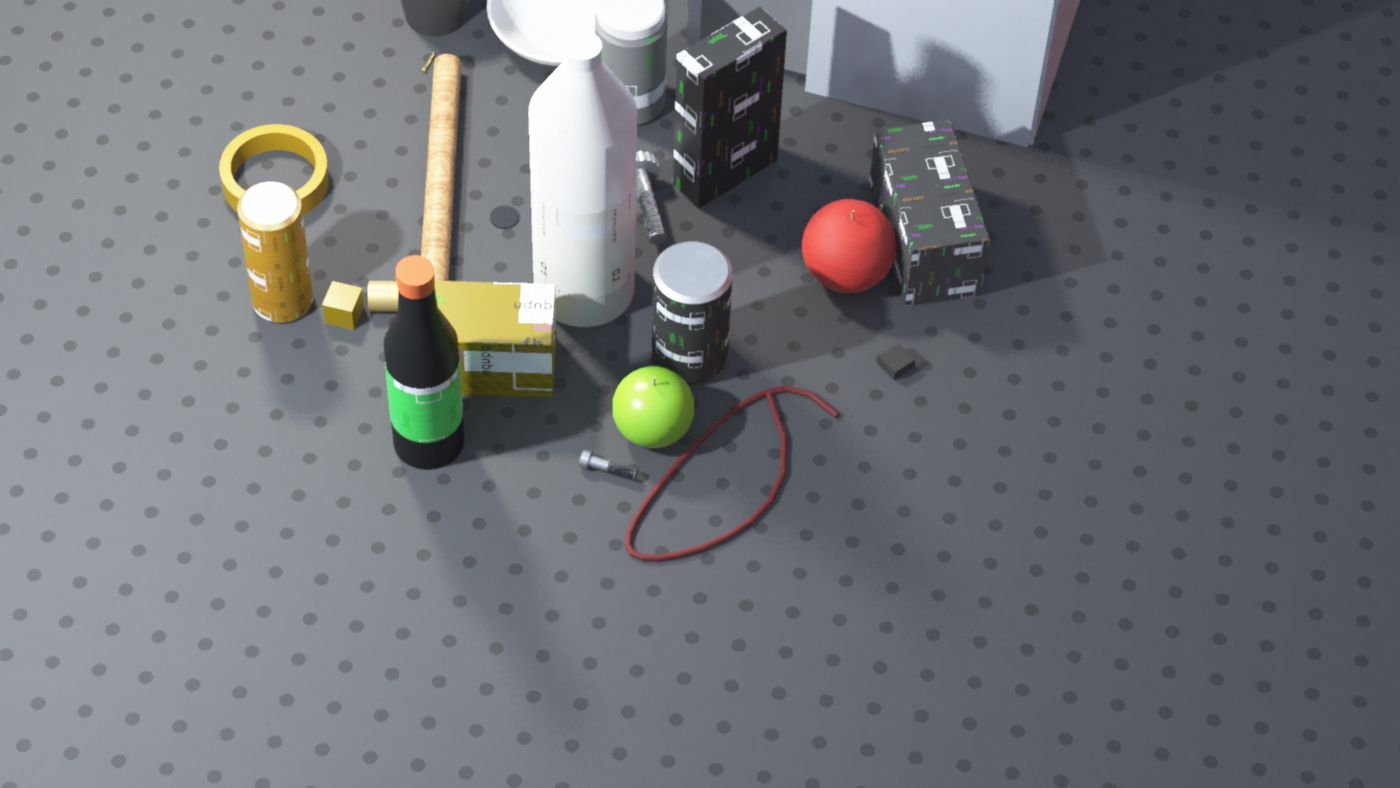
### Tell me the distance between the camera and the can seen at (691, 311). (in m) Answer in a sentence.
I'd estimate 2.44m.

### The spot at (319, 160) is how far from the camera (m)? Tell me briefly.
Roughly 2.64m.

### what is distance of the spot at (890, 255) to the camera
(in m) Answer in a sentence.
It's about 2.56m away.

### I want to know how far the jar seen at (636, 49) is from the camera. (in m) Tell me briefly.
Close to 2.61m.

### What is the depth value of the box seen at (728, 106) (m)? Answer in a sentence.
I'd estimate 2.56m.

